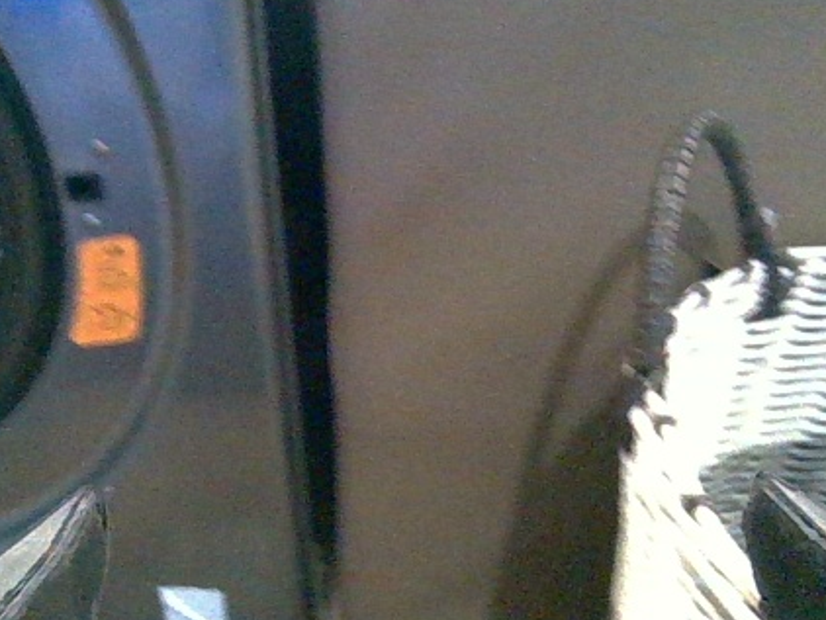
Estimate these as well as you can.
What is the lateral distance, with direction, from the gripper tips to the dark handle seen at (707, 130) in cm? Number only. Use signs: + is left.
-13.3
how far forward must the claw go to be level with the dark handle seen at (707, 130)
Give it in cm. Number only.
22.2
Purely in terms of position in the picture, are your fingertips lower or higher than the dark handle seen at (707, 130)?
lower
